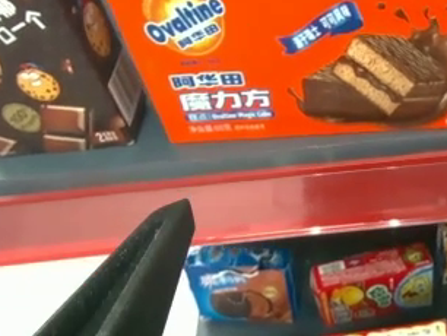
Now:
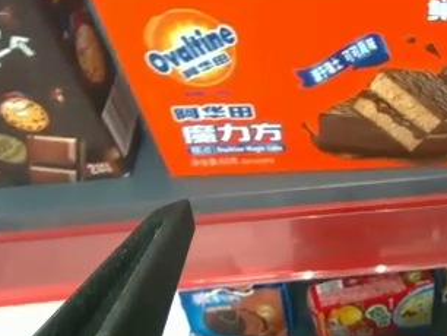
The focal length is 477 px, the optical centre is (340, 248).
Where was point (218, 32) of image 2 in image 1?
[208, 3]
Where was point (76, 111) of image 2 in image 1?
[84, 82]
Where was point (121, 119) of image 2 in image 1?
[125, 88]
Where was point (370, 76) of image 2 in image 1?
[346, 42]
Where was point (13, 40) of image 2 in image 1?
[28, 14]
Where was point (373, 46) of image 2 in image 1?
[347, 13]
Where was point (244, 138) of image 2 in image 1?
[236, 104]
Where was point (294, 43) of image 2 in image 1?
[276, 11]
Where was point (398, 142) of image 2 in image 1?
[376, 106]
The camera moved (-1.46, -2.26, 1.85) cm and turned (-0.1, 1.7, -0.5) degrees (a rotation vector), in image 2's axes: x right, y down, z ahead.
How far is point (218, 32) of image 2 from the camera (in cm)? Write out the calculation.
Same point in image 1: (208, 3)
Lens distortion: small
With the camera's turn undone = (208, 3) rotated by (0.1, -1.7, 0.5) degrees = (195, -1)
Shift in y = -1 - 32 = -33 px
Pixels from centre = -1 - 248 = -249 px
Depth = (focal length · move down - pixels from centre · move ahead) / shift = (477 · (-2.26) - (-249) · 1.85) / (-33) = (-1078.02 - (-460.65)) / (-33) = -617.37 / (-33) = 18.7 cm
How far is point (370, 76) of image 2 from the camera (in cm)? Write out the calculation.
Same point in image 1: (346, 42)
Lens distortion: small
With the camera's turn undone = (346, 42) rotated by (0.1, -1.7, 0.5) degrees = (334, 41)
Shift in x = 334 - 370 = -36 px
Pixels from centre = 334 - 340 = -6 px
Depth = (focal length · move right - pixels from centre · move ahead) / shift = (477 · (-1.46) - (-6) · 1.85) / (-36) = (-696.42 - (-11.1)) / (-36) = -685.32 / (-36) = 19.0 cm
